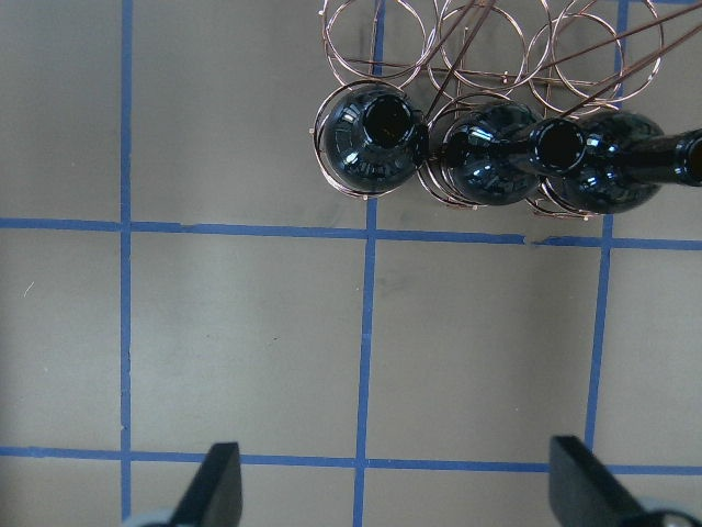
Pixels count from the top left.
[INFO] which farther the surface at 678,444 vs the surface at 394,165: The surface at 678,444
[INFO] the surface at 248,311 observed depth: 51 centimeters
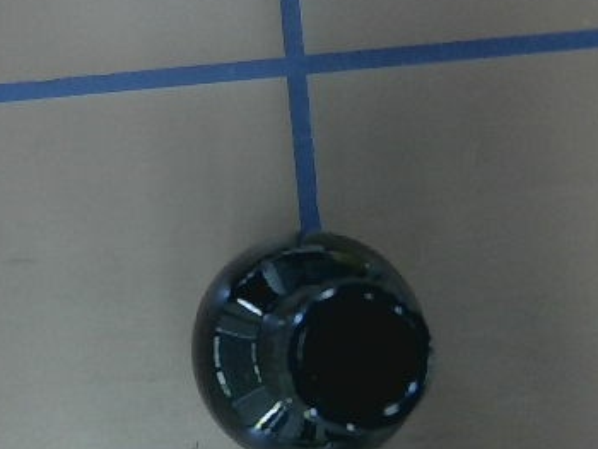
[INFO] the surface at 185,60 observed depth: 40 centimeters
